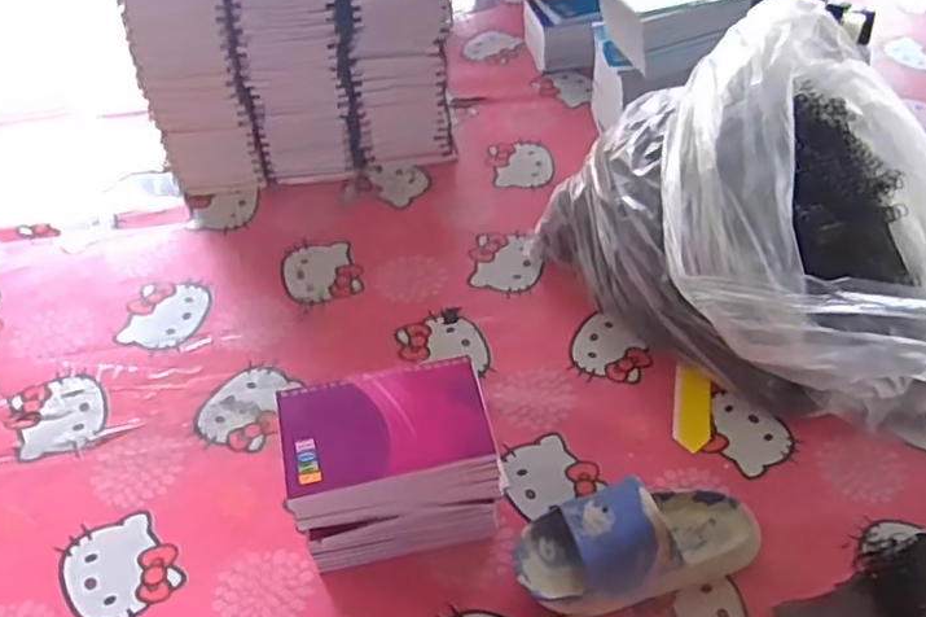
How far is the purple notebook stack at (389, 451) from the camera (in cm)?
53.5
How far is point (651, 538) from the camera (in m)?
0.501
